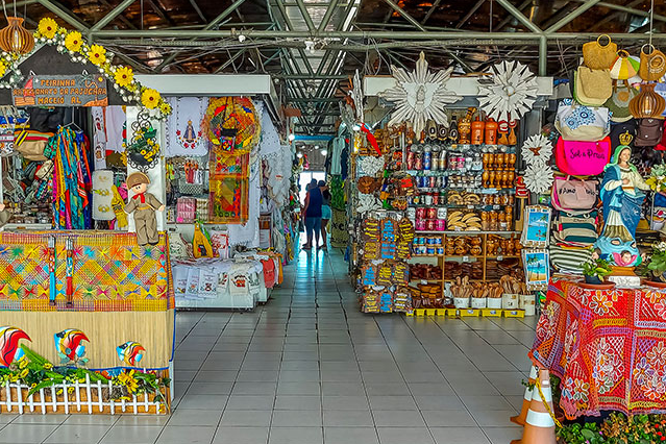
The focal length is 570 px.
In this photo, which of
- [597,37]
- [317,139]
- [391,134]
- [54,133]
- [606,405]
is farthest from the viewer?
[317,139]

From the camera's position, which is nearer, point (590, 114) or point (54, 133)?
point (54, 133)

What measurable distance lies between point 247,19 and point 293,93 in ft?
19.7

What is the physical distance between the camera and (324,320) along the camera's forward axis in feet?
25.0

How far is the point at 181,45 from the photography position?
7.87 m

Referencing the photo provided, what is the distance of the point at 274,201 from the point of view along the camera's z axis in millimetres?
10456

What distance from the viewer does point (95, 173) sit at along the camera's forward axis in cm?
710

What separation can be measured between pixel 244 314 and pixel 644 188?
5076 millimetres

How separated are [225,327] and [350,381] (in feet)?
7.94

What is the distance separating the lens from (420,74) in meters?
7.25

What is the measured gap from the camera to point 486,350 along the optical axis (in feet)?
20.3

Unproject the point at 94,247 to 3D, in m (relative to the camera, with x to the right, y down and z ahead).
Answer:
(-1.85, 0.20, 4.36)

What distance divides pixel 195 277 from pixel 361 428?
4346 millimetres

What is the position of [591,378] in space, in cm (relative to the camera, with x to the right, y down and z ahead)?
(159, 97, 363)

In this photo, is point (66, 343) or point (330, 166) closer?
point (66, 343)

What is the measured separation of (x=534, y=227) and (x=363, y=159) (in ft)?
8.38

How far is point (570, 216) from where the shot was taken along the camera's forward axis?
783cm

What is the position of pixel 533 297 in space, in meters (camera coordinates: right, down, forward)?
(2.71, 1.03, 7.96)

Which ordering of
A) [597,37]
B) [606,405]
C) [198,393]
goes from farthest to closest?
[597,37], [198,393], [606,405]

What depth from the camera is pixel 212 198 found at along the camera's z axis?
27.0ft

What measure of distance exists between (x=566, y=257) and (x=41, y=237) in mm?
6355

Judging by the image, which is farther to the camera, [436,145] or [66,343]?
[436,145]

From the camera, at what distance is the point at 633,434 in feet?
12.2
